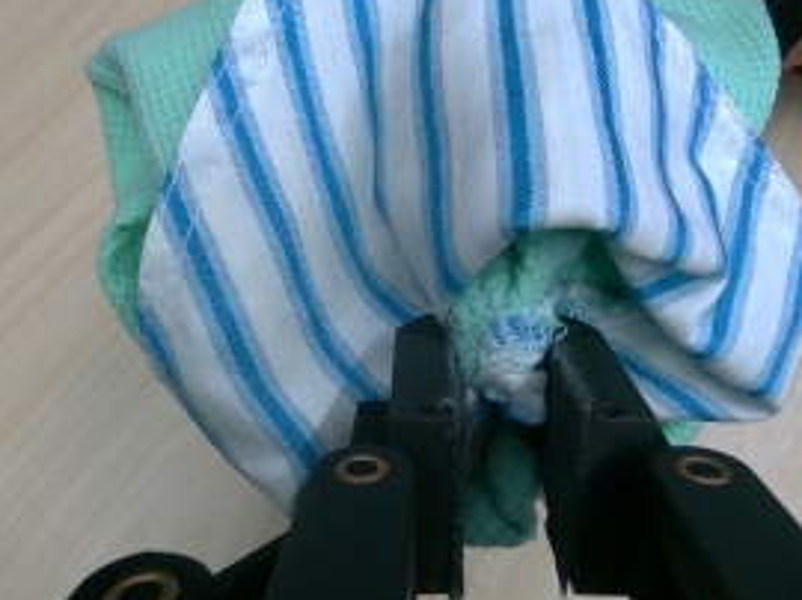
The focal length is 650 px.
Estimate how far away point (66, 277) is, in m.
0.256
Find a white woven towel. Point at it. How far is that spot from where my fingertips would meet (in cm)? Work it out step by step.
Where the fingertips would meet: pixel (491, 369), depth: about 11.4 cm
White woven towel: pixel (476, 161), depth: about 8.2 cm
Forward = object depth - fingertip depth = 8.2 - 11.4 = -3.2 cm
Right of the fingertips: about -0.5 cm
Down from the fingertips: about -2.8 cm
Total distance = sqrt(forward^2 + right^2 + down^2) = sqrt((-3.2)^2 + (-0.5)^2 + (-2.8)^2) = 4.3 cm
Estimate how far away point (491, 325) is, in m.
0.092
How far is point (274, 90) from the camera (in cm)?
8.9
